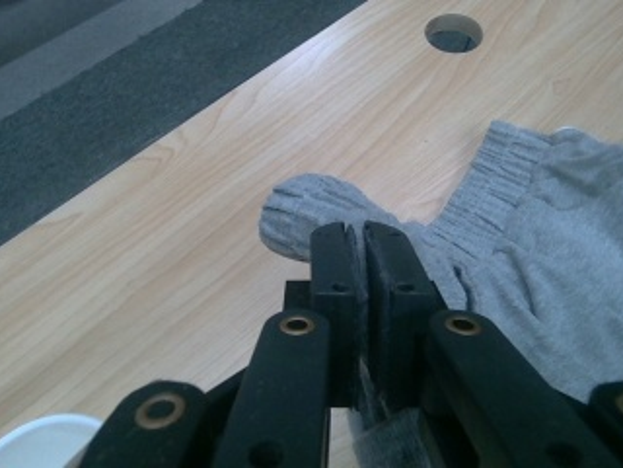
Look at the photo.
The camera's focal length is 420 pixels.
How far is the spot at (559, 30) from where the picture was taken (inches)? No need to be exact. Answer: It's roughly 14 inches from the lens.
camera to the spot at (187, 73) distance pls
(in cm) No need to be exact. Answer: About 119 centimeters.
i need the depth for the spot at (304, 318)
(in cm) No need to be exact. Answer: Looks like 7 centimeters.
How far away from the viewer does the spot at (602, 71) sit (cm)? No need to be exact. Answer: That's 34 centimeters.
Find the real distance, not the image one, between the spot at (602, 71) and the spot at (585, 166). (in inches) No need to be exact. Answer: ~5 inches
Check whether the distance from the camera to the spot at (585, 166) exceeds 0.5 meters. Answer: no
